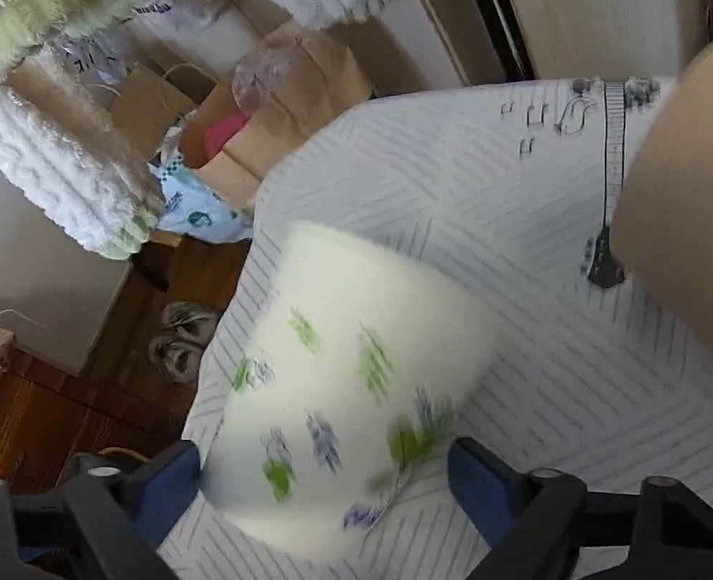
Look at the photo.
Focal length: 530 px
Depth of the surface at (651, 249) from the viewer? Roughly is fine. 11cm.
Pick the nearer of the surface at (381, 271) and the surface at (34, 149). The surface at (381, 271) is closer to the camera.
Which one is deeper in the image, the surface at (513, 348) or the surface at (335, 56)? The surface at (335, 56) is farther.
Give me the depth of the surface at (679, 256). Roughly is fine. It's roughly 10cm from the lens.
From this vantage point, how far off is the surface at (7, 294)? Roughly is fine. The depth is 104cm.
